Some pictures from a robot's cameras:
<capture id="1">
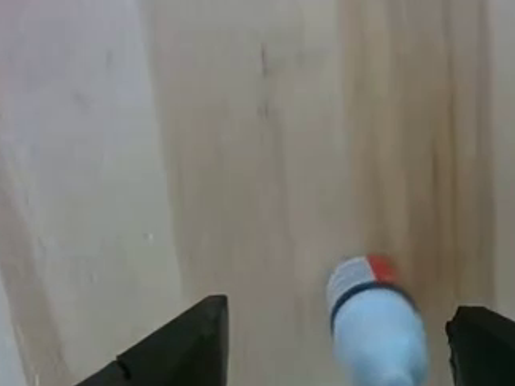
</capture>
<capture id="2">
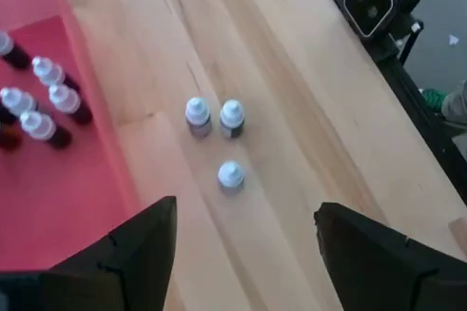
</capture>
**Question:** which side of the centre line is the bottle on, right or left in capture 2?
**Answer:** Left

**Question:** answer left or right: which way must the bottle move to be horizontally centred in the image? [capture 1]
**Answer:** Left

